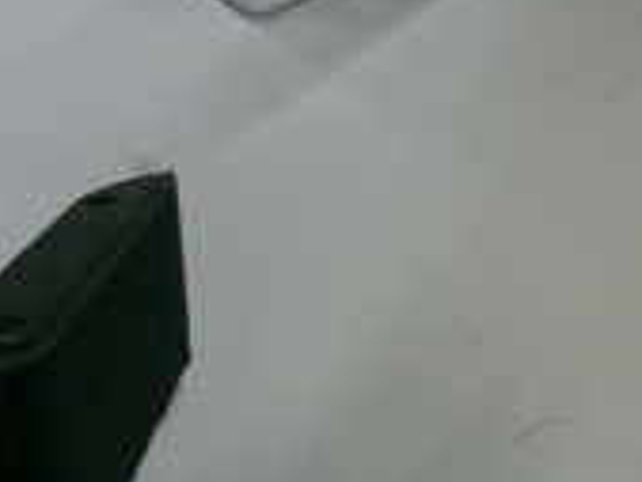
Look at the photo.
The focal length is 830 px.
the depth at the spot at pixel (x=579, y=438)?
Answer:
Approximately 18.0 cm.
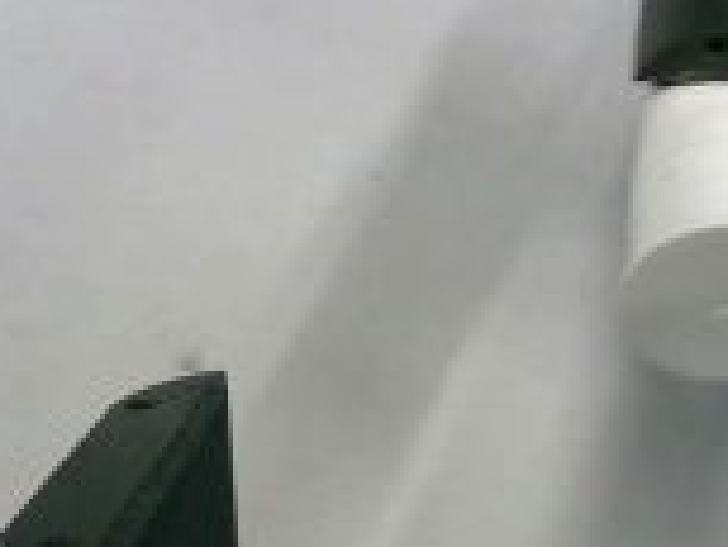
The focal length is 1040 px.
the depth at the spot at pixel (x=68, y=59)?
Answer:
Approximately 21.8 cm.
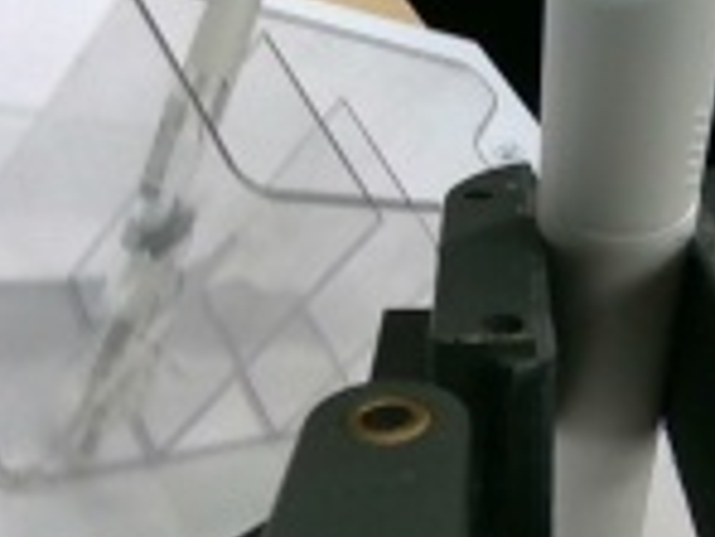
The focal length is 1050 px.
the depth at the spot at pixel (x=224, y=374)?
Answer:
Approximately 25.6 cm.
